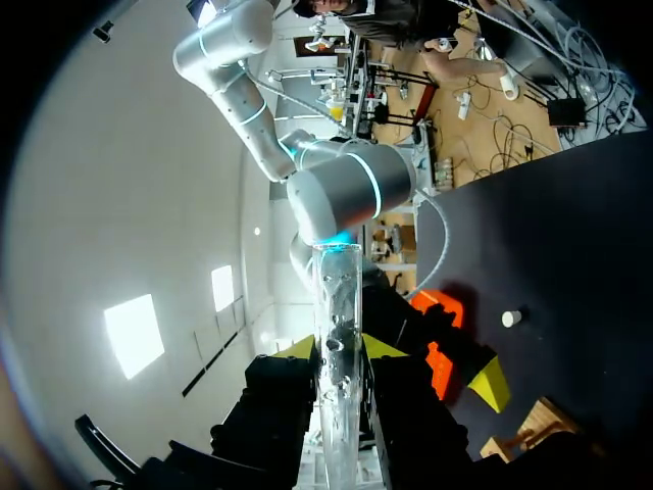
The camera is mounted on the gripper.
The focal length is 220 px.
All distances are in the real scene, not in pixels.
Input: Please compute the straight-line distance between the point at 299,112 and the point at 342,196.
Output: About 6.19 m
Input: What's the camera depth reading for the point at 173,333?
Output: About 1.67 m
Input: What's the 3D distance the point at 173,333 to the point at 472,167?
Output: About 3.07 m
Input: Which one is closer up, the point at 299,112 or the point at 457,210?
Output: The point at 457,210
